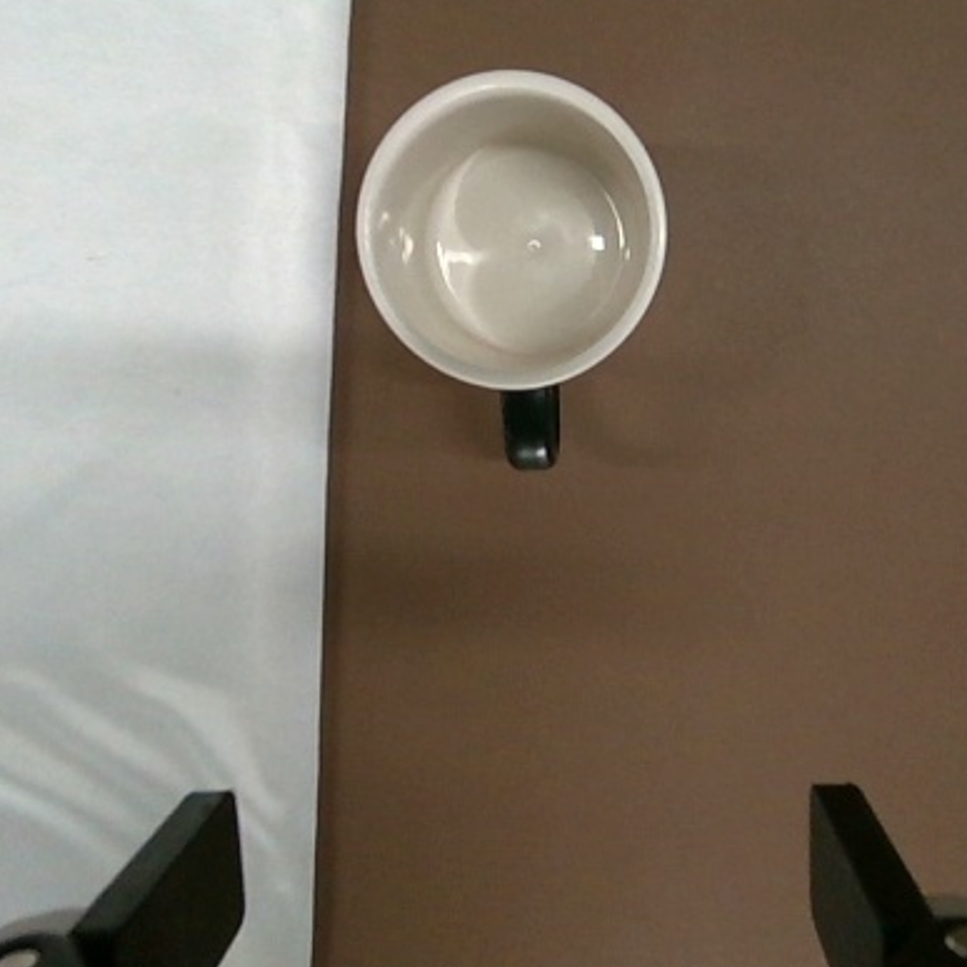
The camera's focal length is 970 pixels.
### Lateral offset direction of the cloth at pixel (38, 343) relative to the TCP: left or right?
left

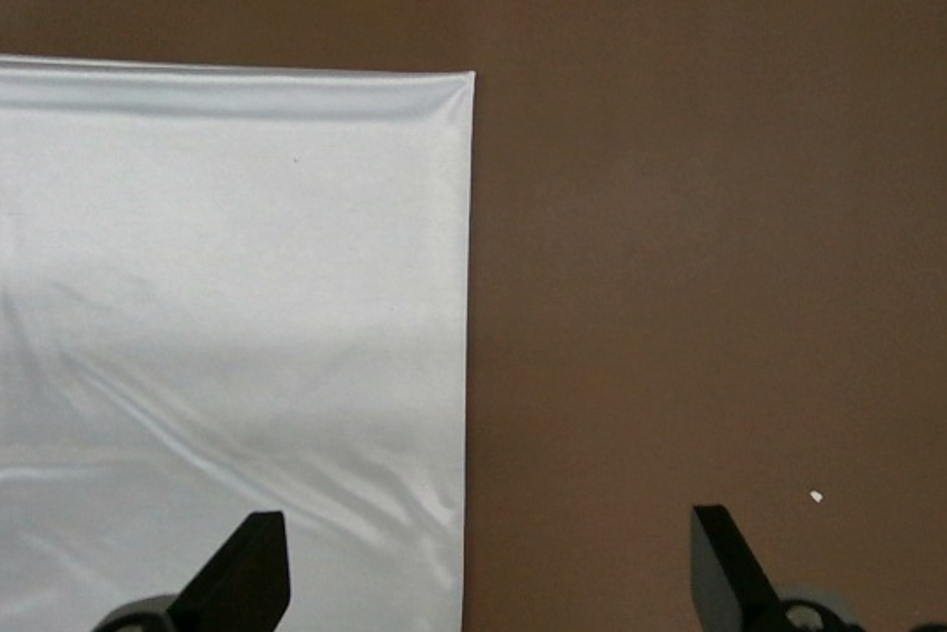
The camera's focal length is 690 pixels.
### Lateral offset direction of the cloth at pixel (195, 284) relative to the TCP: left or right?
left

